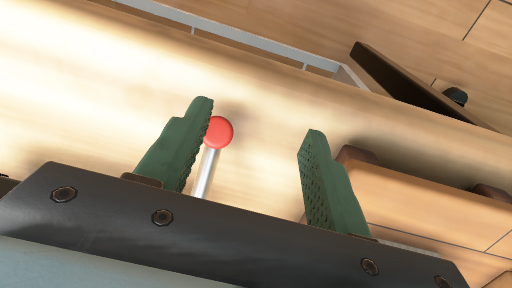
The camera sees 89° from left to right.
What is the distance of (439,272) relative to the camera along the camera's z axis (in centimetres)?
6.9

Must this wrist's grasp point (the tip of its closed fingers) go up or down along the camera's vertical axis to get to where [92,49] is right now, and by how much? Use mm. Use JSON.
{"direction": "up", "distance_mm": 53}

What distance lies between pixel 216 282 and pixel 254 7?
896mm

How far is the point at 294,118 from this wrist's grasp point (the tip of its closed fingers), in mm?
49

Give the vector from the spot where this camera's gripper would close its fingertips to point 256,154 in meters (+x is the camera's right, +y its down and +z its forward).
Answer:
(-0.001, 0.018, 0.058)

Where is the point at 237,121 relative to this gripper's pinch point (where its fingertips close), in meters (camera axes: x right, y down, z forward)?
(-0.015, -0.008, 0.042)

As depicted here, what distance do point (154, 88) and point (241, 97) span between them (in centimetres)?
6.1

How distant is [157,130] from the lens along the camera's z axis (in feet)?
0.663

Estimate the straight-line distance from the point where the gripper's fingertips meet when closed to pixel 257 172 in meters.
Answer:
0.075

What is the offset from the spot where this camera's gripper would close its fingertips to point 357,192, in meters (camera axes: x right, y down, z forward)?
(0.066, 0.041, 0.021)

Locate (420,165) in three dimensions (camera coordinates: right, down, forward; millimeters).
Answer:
(131, 17, 209)

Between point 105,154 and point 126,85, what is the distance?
0.225 feet

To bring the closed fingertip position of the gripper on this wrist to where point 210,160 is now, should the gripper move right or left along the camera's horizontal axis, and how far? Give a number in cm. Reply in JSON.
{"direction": "left", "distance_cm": 3.2}

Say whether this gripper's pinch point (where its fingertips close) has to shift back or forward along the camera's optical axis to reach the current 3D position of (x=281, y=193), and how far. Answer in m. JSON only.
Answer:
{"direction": "forward", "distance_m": 0.079}

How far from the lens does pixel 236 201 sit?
0.783ft

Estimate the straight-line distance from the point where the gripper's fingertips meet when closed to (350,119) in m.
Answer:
0.078

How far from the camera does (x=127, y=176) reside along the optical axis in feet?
0.250

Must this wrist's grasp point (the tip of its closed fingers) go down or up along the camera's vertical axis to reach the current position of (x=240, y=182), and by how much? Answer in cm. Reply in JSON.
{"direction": "down", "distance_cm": 4.2}

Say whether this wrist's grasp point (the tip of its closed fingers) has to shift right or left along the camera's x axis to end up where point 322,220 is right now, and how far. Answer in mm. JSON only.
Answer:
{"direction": "right", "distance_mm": 25}

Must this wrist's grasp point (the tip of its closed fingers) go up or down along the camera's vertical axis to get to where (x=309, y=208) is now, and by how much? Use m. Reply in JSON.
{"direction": "down", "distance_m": 0.038}
